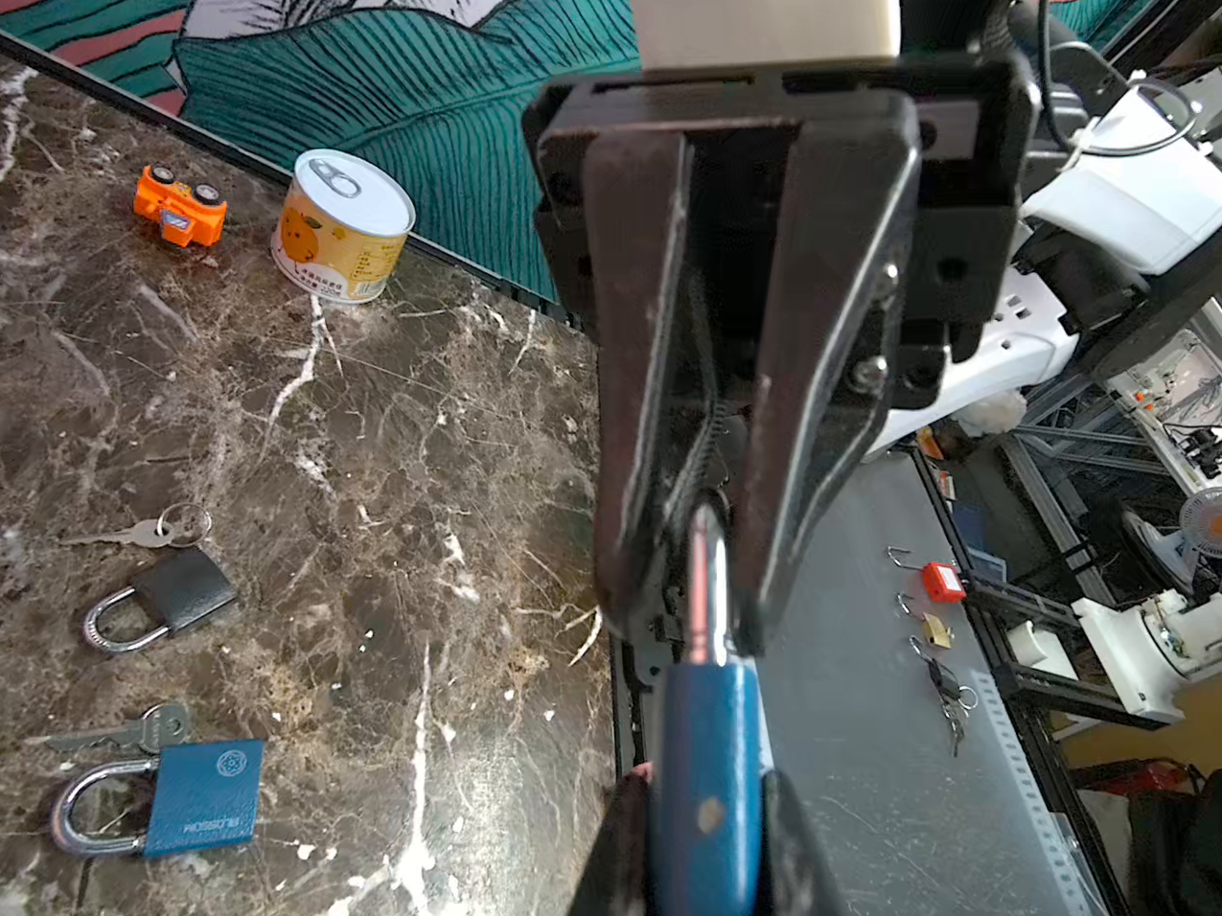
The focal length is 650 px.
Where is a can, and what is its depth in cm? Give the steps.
Pixel: (349, 212)
Edges: (319, 297), (365, 160)
Size in pixels = √((365 − 319)² + (297 − 160)²) = 145 px
Actual size ≈ 9.6 cm
Distance = focal length × actual size / size in pixels = 650 × 9.6 / 145 = 43.0 cm
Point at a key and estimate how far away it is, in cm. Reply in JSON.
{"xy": [163, 727], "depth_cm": 27.1}
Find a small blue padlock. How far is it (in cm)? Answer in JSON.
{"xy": [208, 779], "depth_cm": 25.9}
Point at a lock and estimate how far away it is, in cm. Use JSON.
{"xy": [182, 587], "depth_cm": 29.1}
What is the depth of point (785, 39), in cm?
12.1
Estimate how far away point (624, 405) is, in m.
0.10
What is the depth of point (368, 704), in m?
0.32
